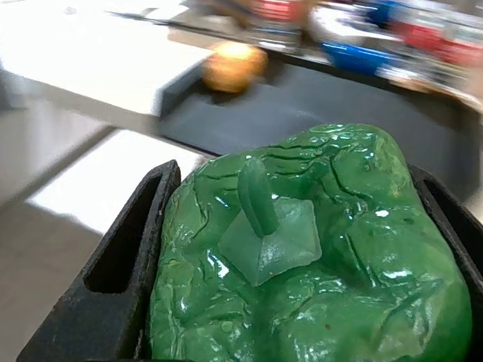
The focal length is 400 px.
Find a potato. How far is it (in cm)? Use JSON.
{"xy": [233, 65], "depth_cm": 57.4}
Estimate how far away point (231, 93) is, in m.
0.587
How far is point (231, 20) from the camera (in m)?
0.759
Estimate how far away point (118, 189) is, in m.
1.585
